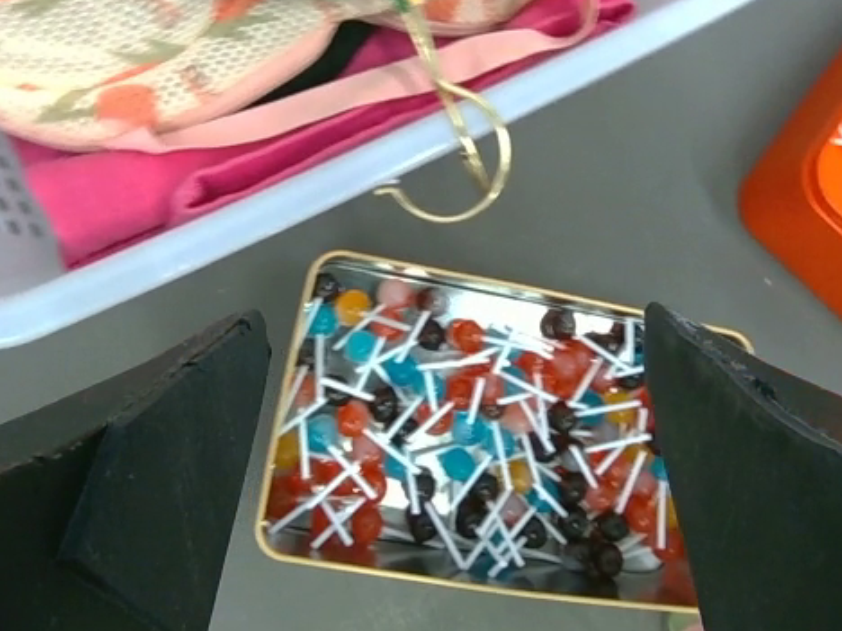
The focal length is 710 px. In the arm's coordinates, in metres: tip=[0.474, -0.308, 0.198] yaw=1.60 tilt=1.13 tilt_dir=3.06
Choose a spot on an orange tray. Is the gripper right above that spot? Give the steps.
Orange tray: at (837, 214)
Spot straight below the gripper: (371, 366)
Error right in the picture: about 0.208 m
Error up in the picture: about 0.069 m
Picture right, in the arm's axes = (cos(yaw), sin(yaw)) = (cos(1.60), sin(1.60)) = (-0.029, 1.000)
Picture up, in the arm's axes = (-sin(yaw), cos(yaw)) = (-1.000, -0.029)
Move = error right * picture right + error up * picture up = 0.208 * (-0.029, 1.000) + 0.069 * (-1.000, -0.029) = (-0.075, 0.206) m
Goal = tip + move = (0.474, -0.308) + (-0.075, 0.206) = (0.399, -0.102) m
Distance to move = sqrt((-0.075)^2 + 0.206^2) = 0.219 m
Lined up (within 0.02 m)? 0.219 >= 0.02, so no
